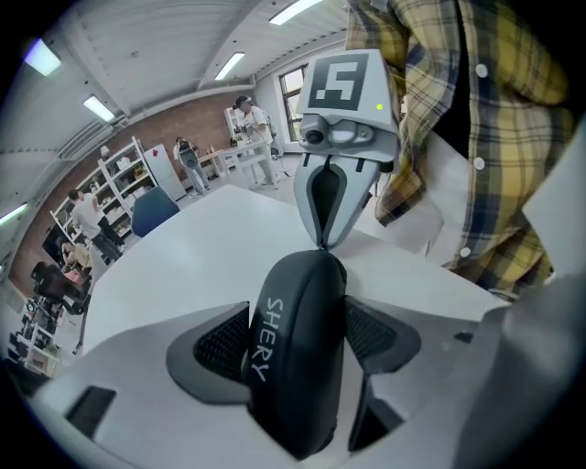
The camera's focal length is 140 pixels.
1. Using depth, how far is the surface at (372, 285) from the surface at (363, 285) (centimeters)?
1.0 cm
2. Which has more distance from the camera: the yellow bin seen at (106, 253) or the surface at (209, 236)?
I'd need a view that shows the yellow bin, and this one doesn't.
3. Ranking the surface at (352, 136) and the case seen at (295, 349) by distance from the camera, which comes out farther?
the surface at (352, 136)
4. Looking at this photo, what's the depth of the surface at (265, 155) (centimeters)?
193.4 cm
